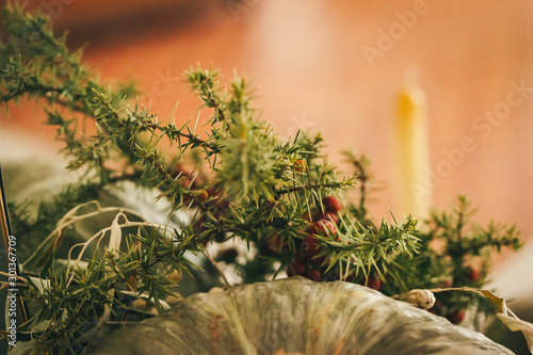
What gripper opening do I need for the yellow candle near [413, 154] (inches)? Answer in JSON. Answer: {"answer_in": 0.9}
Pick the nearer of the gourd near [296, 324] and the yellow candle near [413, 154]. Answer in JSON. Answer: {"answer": "gourd"}
